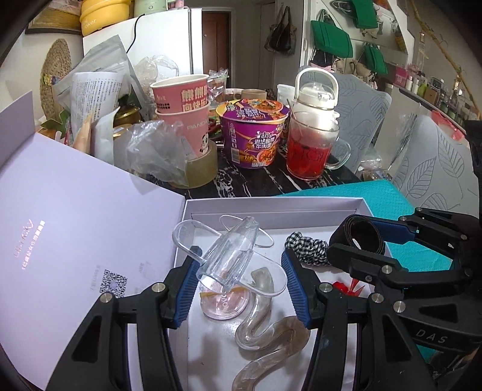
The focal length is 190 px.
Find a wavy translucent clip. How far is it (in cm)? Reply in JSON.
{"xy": [268, 337], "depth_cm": 11.9}
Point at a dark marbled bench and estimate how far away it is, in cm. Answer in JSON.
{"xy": [258, 183], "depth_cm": 31.9}
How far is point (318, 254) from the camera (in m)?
0.180
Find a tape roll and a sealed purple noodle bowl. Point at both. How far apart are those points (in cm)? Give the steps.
Tape roll: at (201, 168), depth ≈ 29.6 cm
Sealed purple noodle bowl: at (253, 132), depth ≈ 28.3 cm
Difference in the image plane ≈ 10.1 cm
Depth difference = 29.6 − 28.3 = 1.3 cm
Total distance = √(difference in the image plane² + depth difference²) = √(10.1² + 1.3²) = 10.2 cm
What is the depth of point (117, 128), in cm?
25.1
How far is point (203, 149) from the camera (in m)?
0.286
